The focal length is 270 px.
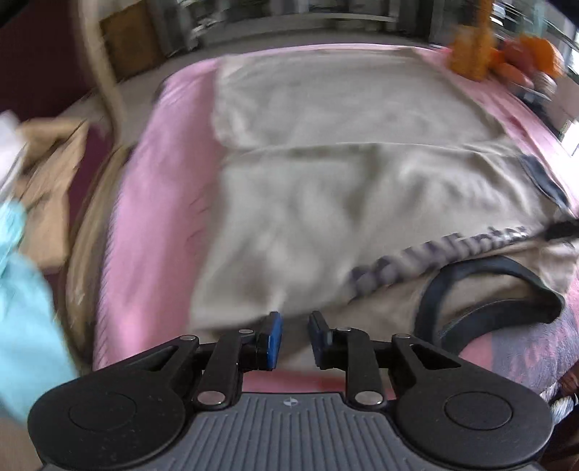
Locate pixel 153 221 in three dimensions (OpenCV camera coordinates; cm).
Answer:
(-12.5, -3.1, 22.0)

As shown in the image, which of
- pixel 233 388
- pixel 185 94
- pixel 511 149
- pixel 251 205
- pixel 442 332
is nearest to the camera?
pixel 233 388

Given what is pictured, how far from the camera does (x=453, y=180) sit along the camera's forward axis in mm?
204

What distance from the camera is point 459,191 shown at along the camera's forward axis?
197 millimetres

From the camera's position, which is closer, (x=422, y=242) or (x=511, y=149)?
(x=422, y=242)

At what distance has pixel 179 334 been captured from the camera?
0.552 feet

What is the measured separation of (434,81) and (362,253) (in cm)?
38.5

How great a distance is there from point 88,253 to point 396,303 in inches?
10.49

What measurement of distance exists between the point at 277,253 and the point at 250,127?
0.561 ft

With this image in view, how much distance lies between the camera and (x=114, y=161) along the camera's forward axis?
270 millimetres

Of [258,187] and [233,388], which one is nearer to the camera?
[233,388]

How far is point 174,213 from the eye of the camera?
0.222m

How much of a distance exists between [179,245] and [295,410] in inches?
7.08

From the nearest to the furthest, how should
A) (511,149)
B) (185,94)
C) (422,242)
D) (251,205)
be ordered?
(422,242)
(251,205)
(511,149)
(185,94)

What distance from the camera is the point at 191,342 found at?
0.287 feet

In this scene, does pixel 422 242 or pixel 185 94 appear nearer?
pixel 422 242

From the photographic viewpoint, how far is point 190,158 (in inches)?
10.19

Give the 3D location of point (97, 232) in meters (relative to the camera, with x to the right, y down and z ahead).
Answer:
(-0.197, -0.024, 0.222)

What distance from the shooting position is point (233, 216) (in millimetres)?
199

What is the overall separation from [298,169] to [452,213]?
133 millimetres

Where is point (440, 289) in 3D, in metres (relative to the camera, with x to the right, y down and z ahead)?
(0.101, 0.022, 0.163)

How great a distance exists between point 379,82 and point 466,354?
0.374 meters

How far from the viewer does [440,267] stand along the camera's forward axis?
170 mm
